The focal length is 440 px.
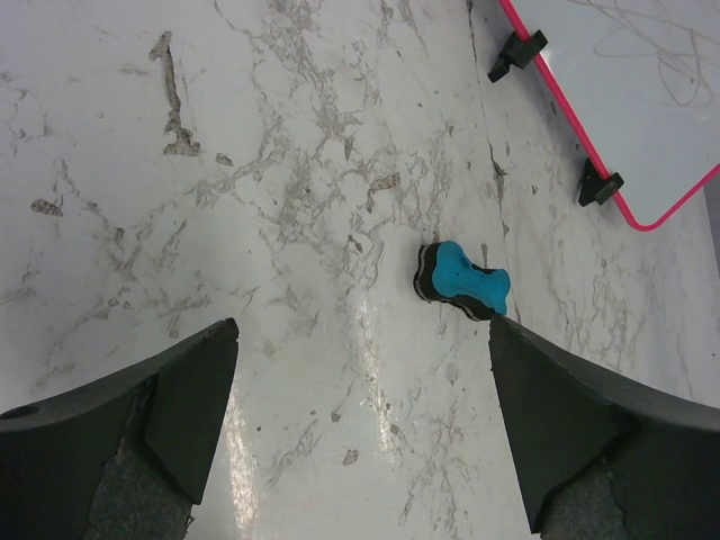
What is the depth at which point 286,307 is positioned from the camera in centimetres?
23.5

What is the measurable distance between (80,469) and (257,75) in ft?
0.729

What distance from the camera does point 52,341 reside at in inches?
6.82

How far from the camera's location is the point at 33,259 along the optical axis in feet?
0.567

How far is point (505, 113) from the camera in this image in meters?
0.376

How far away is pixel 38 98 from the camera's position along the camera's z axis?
0.180 m

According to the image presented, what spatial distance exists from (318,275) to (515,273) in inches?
7.23

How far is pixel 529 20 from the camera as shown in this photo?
0.349 metres

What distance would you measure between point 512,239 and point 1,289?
0.325 meters

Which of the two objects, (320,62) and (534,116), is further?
(534,116)

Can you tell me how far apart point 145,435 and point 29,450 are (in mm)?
31

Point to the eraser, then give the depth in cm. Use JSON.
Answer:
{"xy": [467, 279], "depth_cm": 28.9}

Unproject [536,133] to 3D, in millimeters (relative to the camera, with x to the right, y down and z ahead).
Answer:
(155, -127, 401)

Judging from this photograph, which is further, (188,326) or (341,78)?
(341,78)

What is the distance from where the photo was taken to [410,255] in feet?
0.956

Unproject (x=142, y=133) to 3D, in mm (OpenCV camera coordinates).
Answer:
(-104, -64, 203)

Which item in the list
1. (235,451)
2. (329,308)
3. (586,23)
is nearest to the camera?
(235,451)

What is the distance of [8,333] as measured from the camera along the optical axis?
0.166m
